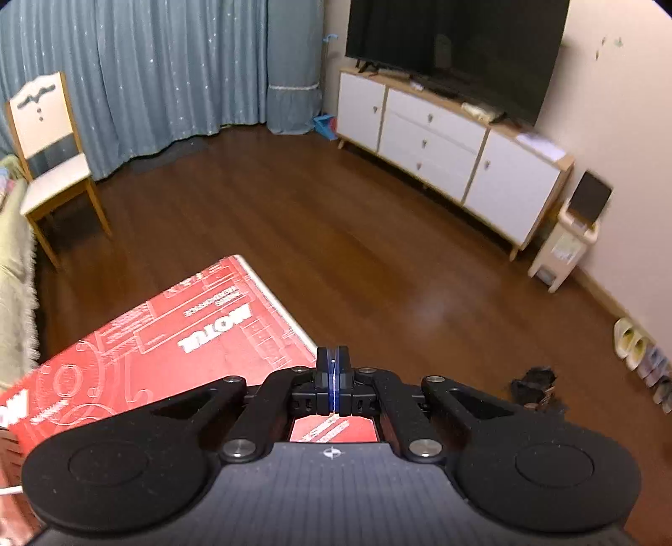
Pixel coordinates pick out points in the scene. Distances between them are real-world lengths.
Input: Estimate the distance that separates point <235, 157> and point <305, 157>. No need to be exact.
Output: 0.5 m
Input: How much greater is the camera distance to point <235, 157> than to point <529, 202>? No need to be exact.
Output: 0.7 m
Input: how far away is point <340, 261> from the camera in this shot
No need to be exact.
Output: 1.4 m
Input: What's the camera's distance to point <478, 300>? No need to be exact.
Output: 1.3 m
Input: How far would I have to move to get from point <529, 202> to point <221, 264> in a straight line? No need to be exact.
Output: 1.4 m
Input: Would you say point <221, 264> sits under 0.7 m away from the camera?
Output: yes
